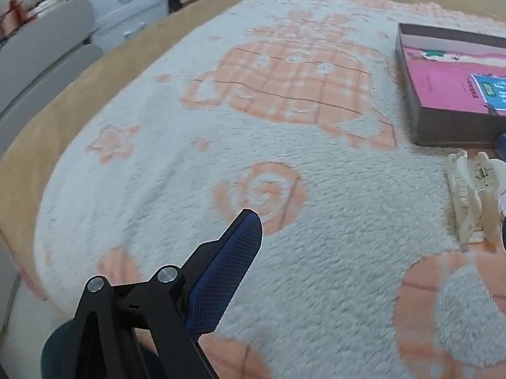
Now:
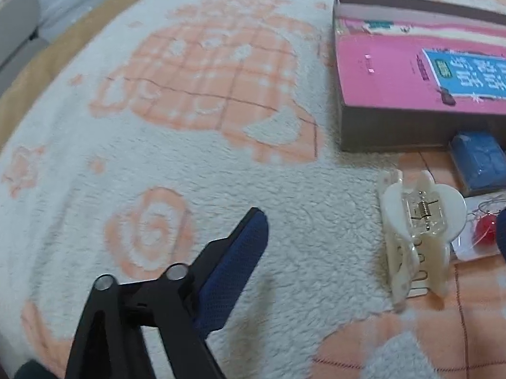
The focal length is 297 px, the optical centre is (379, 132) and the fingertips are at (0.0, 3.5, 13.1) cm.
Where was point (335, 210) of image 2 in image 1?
[415, 181]
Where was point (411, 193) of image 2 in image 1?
[474, 163]
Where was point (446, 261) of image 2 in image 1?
[498, 212]
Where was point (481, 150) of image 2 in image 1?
out of view
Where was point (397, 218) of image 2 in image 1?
[465, 177]
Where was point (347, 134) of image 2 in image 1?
[421, 131]
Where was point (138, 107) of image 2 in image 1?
[236, 104]
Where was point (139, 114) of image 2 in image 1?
[237, 109]
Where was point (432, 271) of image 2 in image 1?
[487, 224]
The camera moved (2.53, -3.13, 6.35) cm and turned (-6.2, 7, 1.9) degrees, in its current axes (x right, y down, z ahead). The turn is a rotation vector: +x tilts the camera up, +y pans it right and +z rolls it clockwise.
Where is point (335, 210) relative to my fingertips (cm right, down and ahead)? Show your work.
In image 1: (415, 181)
Lens distortion: small
Corrected for the turn = (415, 181) rotated by (6.2, -7, -1.9) degrees = (379, 148)
Parallax in y = 148 - 210 = -62 px
Pixels from centre = 148 - 132 = 16 px
Depth = (focal length * move down - pixels from centre * move ahead) / parallax = (297 * (-3.13) - 16 * 6.35) / (-62) = (-929.61 - 101.6) / (-62) = -1031.21 / (-62) = 16.6 cm
Right of the camera ≈ -2.6 cm
Down from the camera ≈ 4.5 cm
Offset = (right, down, depth) - fingertips = (-2.6, 4.5, 16.6) - (0.0, 3.5, 13.1) = (-2.6, 1.0, 3.5) cm
Between the fingers? no
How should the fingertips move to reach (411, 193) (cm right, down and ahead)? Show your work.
In image 1: (474, 163)
Lens distortion: small
Corrected for the turn = (474, 163) rotated by (6.2, -7, -1.9) degrees = (435, 128)
Parallax in y = 128 - 193 = -65 px
Pixels from centre = 128 - 132 = -4 px
Depth = (focal length * move down - pixels from centre * move ahead) / parallax = (297 * (-3.13) - (-4) * 6.35) / (-65) = (-929.61 - (-25.4)) / (-65) = -904.21 / (-65) = 13.9 cm
Right of the camera = (x - centre x) * depth / focal length = (411 - 379) * 13.9 / 297 = 1.5 cm
Down from the camera = (y - centre y) * depth / focal length = (193 - 132) * 13.9 / 297 = 2.9 cm
Offset = (right, down, depth) - fingertips = (1.5, 2.9, 13.9) - (0.0, 3.5, 13.1) = (1.5, -0.6, 0.8) cm
Between the fingers? maybe
